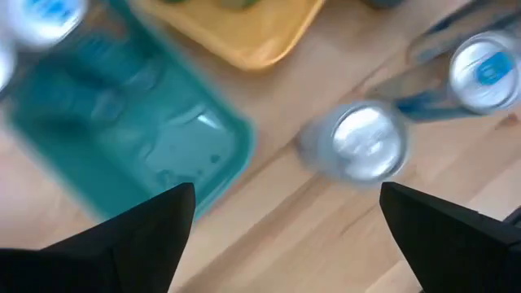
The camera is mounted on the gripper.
**For the next grasp on the blue soda can @ <461, 85>, shift left or shift right?
A. left
B. right**
B

**Would a 0.04 m advance of the TCP along its approach vector fall short of the blue soda can @ <461, 85>?
A. Yes
B. No**
A

**sideways + vertical offset from gripper axis to the yellow tray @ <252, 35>
A. 0.02 m to the right; 0.07 m down
B. 0.02 m to the right; 0.07 m up
C. 0.02 m to the left; 0.07 m down
D. 0.02 m to the left; 0.07 m up**
D

**Up or down, and how much, to bring the fingers in line with the blue soda can @ <461, 85> in the wrist camera picture?
A. 0.04 m down
B. 0.04 m up**
B

**Along the gripper's pointing direction, how far is the fingertip plane from the yellow tray?
A. 0.38 m
B. 0.23 m
C. 0.64 m**
B

